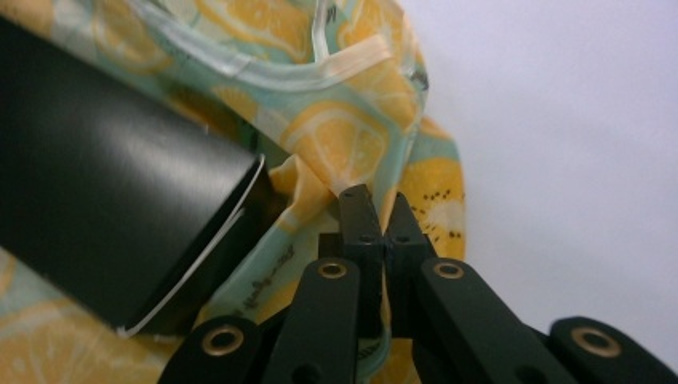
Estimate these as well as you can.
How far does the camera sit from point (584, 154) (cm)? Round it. 15 cm
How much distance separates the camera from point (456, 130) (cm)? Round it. 16 cm
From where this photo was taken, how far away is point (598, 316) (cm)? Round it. 13 cm
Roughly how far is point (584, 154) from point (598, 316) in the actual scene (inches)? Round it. 3 in
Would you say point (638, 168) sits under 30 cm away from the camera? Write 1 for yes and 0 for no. 1
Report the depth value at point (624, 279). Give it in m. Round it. 0.13 m
